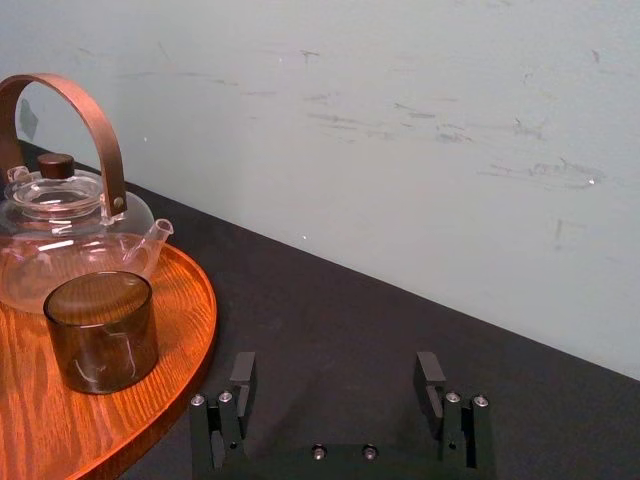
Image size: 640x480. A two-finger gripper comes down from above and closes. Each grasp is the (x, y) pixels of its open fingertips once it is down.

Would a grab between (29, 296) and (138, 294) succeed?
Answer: No

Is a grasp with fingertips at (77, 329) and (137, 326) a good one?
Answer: No

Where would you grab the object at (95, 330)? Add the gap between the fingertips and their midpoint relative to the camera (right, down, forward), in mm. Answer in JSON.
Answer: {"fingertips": [[32, 347], [170, 316]], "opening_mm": 88, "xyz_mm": [-155, 61, 281]}

